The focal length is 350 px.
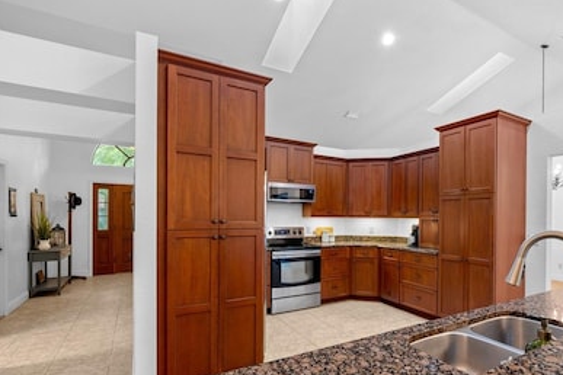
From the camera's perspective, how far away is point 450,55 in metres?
4.05

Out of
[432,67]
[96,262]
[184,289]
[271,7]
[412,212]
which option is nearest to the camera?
[184,289]

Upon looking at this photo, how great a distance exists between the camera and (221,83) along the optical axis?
275 cm

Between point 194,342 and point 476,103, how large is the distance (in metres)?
4.82

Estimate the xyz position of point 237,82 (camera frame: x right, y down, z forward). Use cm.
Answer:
(-28, -77, 280)

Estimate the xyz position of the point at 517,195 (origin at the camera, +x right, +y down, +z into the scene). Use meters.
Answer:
(2.56, 0.08, 3.36)

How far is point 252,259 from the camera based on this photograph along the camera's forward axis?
2.78 m

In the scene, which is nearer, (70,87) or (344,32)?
(70,87)

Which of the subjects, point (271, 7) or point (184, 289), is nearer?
point (184, 289)

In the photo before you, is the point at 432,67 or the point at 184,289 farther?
the point at 432,67

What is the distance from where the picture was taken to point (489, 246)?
3.18m

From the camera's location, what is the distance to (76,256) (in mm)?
7968

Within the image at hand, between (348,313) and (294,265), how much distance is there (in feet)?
3.29

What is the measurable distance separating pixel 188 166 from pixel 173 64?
69 cm

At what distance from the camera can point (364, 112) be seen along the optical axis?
511cm

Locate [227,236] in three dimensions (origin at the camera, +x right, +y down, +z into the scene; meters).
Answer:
(-0.37, 0.38, 2.71)

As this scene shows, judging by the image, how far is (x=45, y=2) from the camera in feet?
11.6

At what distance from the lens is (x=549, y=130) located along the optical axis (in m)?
3.27

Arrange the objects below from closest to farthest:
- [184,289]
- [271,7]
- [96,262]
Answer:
[184,289] < [271,7] < [96,262]

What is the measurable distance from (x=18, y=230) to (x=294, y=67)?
15.6ft

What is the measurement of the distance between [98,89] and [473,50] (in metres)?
3.85

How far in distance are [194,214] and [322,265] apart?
2.90 metres

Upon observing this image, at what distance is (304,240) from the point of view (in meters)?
5.48
